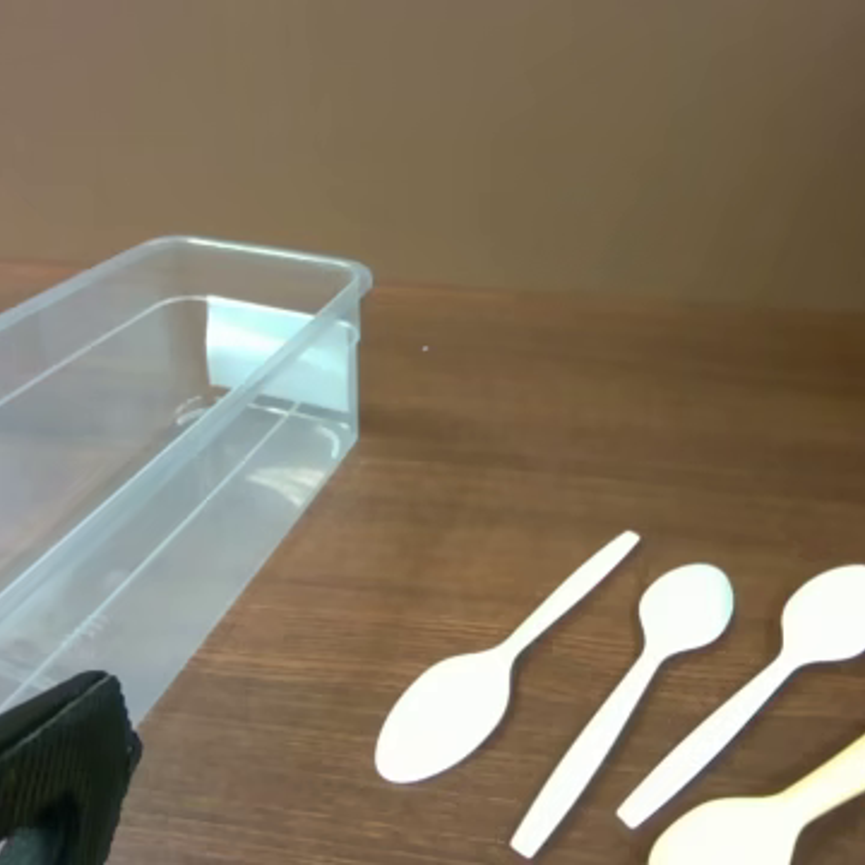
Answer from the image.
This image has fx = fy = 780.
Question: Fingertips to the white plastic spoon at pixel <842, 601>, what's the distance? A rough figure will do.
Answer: About 290 mm from the white plastic spoon at pixel <842, 601>.

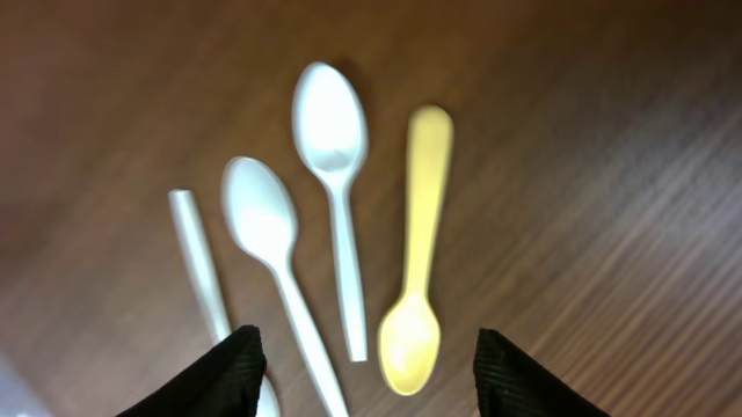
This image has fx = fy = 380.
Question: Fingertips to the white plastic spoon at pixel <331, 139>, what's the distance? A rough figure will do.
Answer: About 135 mm from the white plastic spoon at pixel <331, 139>.

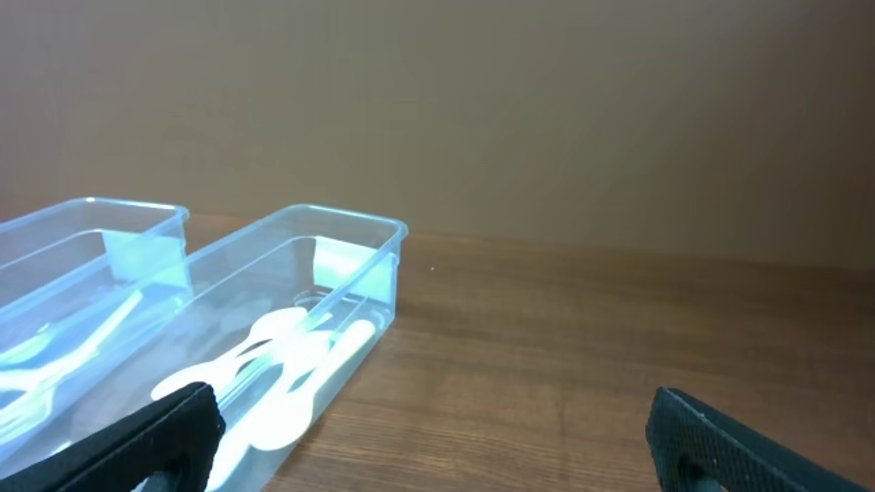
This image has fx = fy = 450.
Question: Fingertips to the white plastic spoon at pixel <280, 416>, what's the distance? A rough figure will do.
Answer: About 228 mm from the white plastic spoon at pixel <280, 416>.

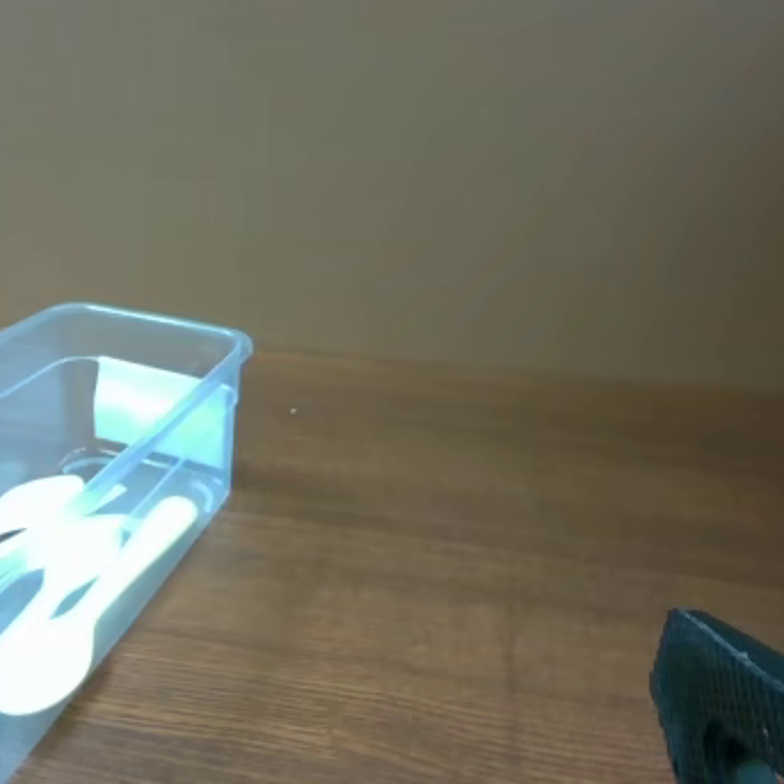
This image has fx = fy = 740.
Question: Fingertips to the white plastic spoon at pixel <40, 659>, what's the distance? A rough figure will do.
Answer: About 227 mm from the white plastic spoon at pixel <40, 659>.

